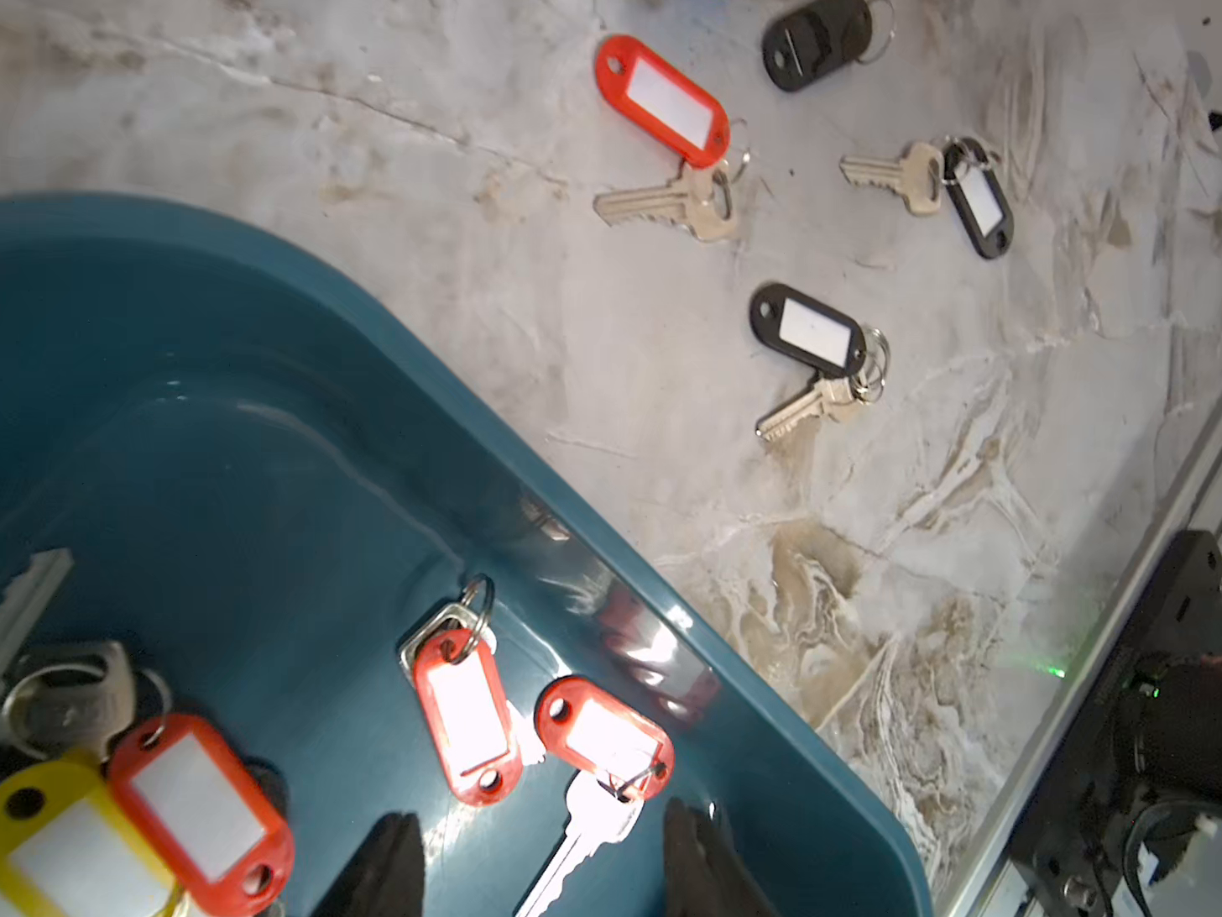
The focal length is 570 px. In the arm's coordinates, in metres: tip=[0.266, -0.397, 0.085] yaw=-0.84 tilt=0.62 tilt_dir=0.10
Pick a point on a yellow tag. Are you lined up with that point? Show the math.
Yellow tag: at (61, 853)
Spot straight below the gripper: (460, 725)
Error right in the picture ≈ -0.084 m
Error up in the picture ≈ -0.013 m
Picture right, in the arm's axes = (cos(yaw), sin(yaw)) = (cos(-0.84), sin(-0.84)) = (0.667, -0.745)
Picture up, in the arm's axes = (-sin(yaw), cos(yaw)) = (0.745, 0.667)
Move = error right × picture right + error up × picture up = -0.084 × (0.667, -0.745) + (-0.013) × (0.745, 0.667) = (-0.066, 0.054) m
New position = tip + move = (0.266, -0.397) + (-0.066, 0.054) = (0.200, -0.343) m
Distance to move = √((-0.066)² + 0.054²) = 0.085 m
Lined up (within 0.02 m)? 0.085 ≥ 0.02, so no
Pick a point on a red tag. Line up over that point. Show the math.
Red tag: at (597, 735)
Spot straight below the gripper: (460, 725)
Error right in the picture ≈ 0.041 m
Error up in the picture ≈ -0.008 m
Picture right, in the arm's axes = (cos(yaw), sin(yaw)) = (cos(-0.84), sin(-0.84)) = (0.667, -0.745)
Picture up, in the arm's axes = (-sin(yaw), cos(yaw)) = (0.745, 0.667)
Move = error right × picture right + error up × picture up = 0.041 × (0.667, -0.745) + (-0.008) × (0.745, 0.667) = (0.021, -0.036) m
New position = tip + move = (0.266, -0.397) + (0.021, -0.036) = (0.287, -0.433) m
Distance to move = √(0.021² + (-0.036)²) = 0.042 m
Lined up to begin with (within 0.02 m)? 0.042 ≥ 0.02, so no
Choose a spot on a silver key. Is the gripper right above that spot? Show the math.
Silver key: at (603, 819)
Spot straight below the gripper: (460, 725)
Error right in the picture ≈ 0.047 m
Error up in the picture ≈ -0.035 m
Picture right, in the arm's axes = (cos(yaw), sin(yaw)) = (cos(-0.84), sin(-0.84)) = (0.667, -0.745)
Picture up, in the arm's axes = (-sin(yaw), cos(yaw)) = (0.745, 0.667)
Move = error right × picture right + error up × picture up = 0.047 × (0.667, -0.745) + (-0.035) × (0.745, 0.667) = (0.005, -0.058) m
New position = tip + move = (0.266, -0.397) + (0.005, -0.058) = (0.271, -0.455) m
Distance to move = √(0.005² + (-0.058)²) = 0.058 m
Lined up (within 0.02 m)? 0.058 ≥ 0.02, so no
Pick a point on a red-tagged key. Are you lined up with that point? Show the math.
Red-tagged key: at (643, 84)
Spot straight below the gripper: (460, 725)
Error right in the picture ≈ 0.058 m
Error up in the picture ≈ 0.177 m
Picture right, in the arm's axes = (cos(yaw), sin(yaw)) = (cos(-0.84), sin(-0.84)) = (0.667, -0.745)
Picture up, in the arm's axes = (-sin(yaw), cos(yaw)) = (0.745, 0.667)
Move = error right × picture right + error up × picture up = 0.058 × (0.667, -0.745) + 0.177 × (0.745, 0.667) = (0.171, 0.075) m
New position = tip + move = (0.266, -0.397) + (0.171, 0.075) = (0.437, -0.322) m
Distance to move = √(0.171² + 0.075²) = 0.187 m
Lined up (within 0.02 m)? 0.187 ≥ 0.02, so no
